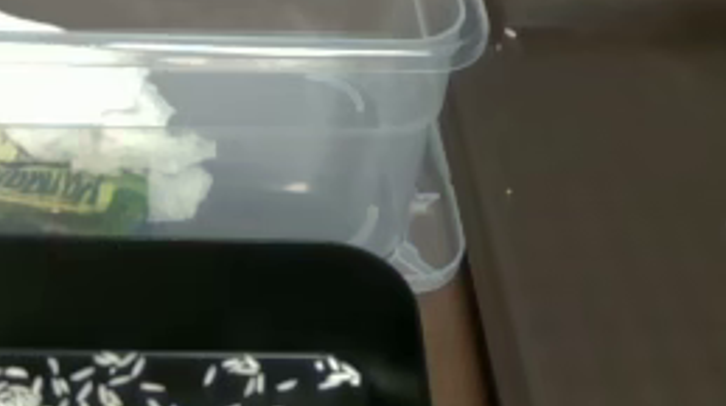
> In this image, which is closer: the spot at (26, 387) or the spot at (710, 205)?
The spot at (26, 387).
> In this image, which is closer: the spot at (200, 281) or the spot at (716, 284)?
The spot at (200, 281).
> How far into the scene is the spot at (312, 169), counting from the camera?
10.9 inches.
